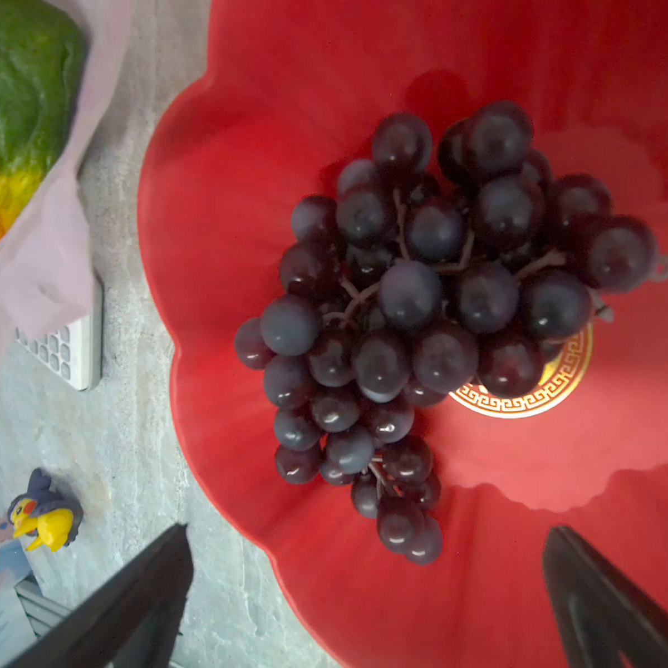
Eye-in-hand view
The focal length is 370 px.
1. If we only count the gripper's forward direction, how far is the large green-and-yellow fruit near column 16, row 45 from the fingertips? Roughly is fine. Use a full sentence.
Along where the gripper points, the separation between its tips and the large green-and-yellow fruit near column 16, row 45 is 14 cm.
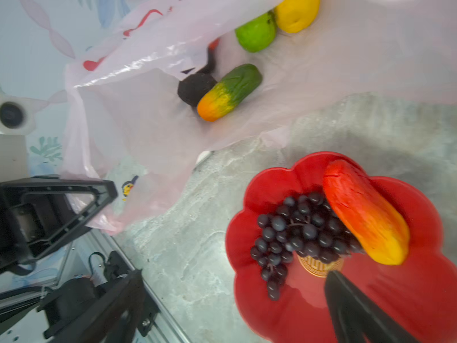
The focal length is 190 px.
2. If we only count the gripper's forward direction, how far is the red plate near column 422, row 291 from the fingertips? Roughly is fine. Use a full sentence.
Along where the gripper points, the separation between its tips and the red plate near column 422, row 291 is 6 cm.
